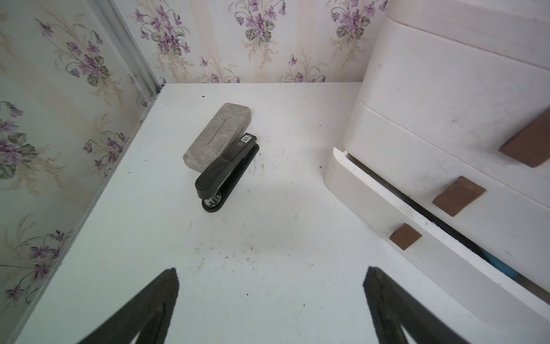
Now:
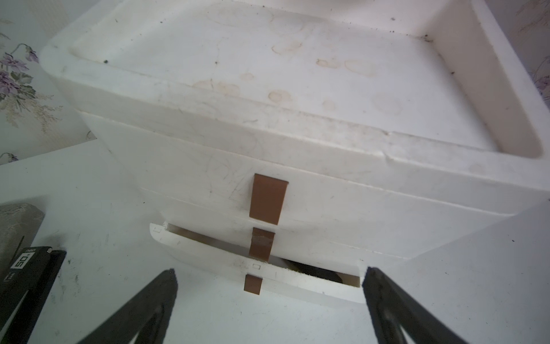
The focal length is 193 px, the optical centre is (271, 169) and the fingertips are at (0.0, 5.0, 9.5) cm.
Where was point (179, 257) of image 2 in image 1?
[333, 186]
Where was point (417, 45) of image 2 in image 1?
out of view
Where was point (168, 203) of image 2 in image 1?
[376, 130]
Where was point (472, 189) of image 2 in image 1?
out of view
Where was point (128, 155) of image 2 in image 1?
[397, 70]
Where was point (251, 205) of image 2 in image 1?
[502, 145]
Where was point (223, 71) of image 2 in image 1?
out of view
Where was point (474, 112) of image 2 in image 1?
out of view
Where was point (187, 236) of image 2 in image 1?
[361, 168]
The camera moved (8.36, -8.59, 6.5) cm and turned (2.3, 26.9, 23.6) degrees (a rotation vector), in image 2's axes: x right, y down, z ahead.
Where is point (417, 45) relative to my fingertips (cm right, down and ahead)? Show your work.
Same point in image 1: out of view, so can't triangulate
Estimated depth ≈ 16.8 cm
Right of the camera ≈ 12.7 cm
Down from the camera ≈ -10.1 cm
Offset = (right, down, depth) − fingertips = (12.7, -10.1, 16.8) − (0.0, 5.0, 9.5) = (12.7, -15.1, 7.3) cm
Between the fingers? no
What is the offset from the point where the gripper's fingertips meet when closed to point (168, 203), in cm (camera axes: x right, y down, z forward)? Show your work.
Same point in image 1: (376, 130)
Lens distortion: small
Without the rotation = (376, 130) rotated by (-2.3, -26.9, -23.6) degrees = (259, 125)
Disparity in x = 259 − 168 = 91 px
Pixels from centre = 259 − 271 = -12 px
Depth = (focal length × move right − pixels from centre × move ahead) ÷ disparity = (193 × 8.36 − (-12) × 6.5) ÷ 91 = (1613.48 − (-78)) ÷ 91 = 1691.48 ÷ 91 = 18.6 cm
Right of the camera ≈ -9.9 cm
Down from the camera ≈ 3.1 cm
Offset = (right, down, depth) − fingertips = (-9.9, 3.1, 18.6) − (0.0, 5.0, 9.5) = (-9.9, -1.9, 9.1) cm
Between the fingers? no
